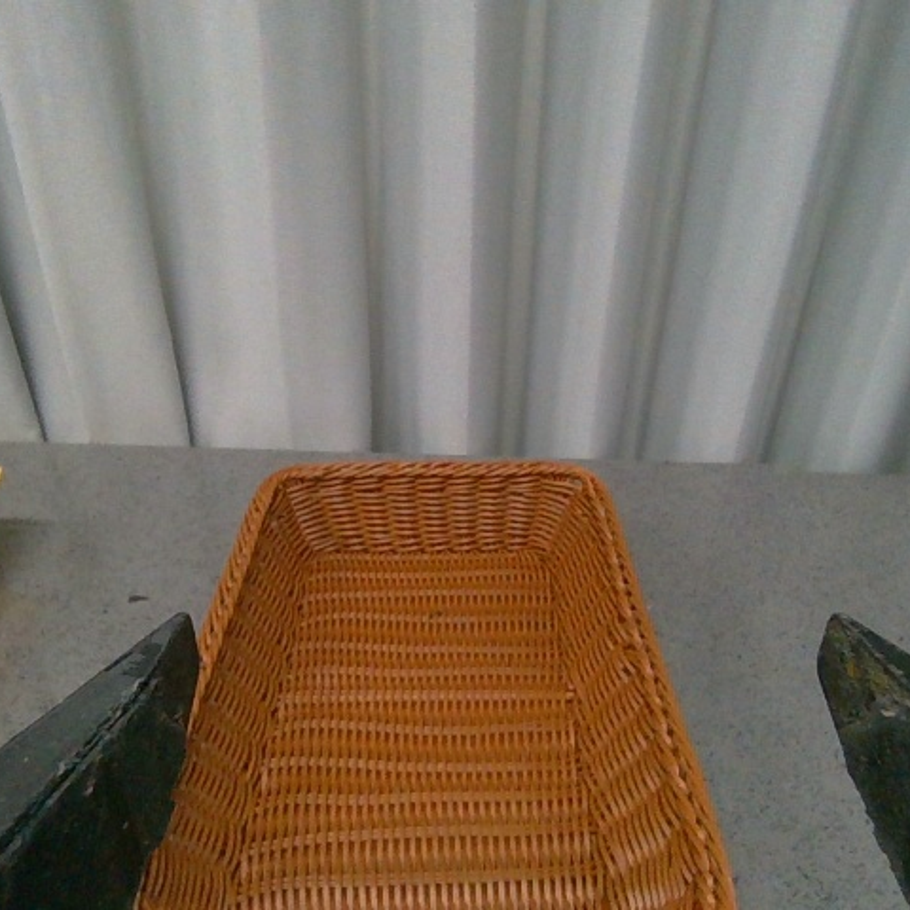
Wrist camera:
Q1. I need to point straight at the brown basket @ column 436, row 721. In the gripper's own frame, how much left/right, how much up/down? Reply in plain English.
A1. To line the gripper up with the brown basket @ column 436, row 721 in its own frame, it should move 0.006 metres to the left and 0.269 metres down.

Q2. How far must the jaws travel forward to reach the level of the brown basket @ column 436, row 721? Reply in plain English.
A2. The approach-axis offset between the TCP and the brown basket @ column 436, row 721 is 0.220 metres.

